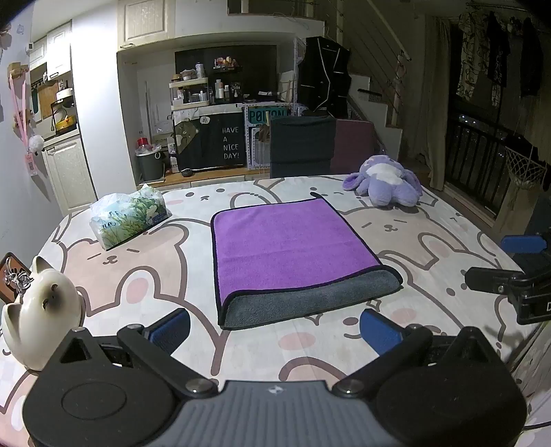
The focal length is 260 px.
Tell me the distance from the viewpoint to pixel 199,338. Answer in m. Format: JSON -> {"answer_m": 0.332}
depth of the purple plush toy
Answer in m. Format: JSON -> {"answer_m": 0.621}
How far does the camera sit from the purple towel @ 289,240, in m? Format: JSON -> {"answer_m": 0.510}
Find a tissue pack and give the pixel. Format: JSON -> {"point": [127, 216]}
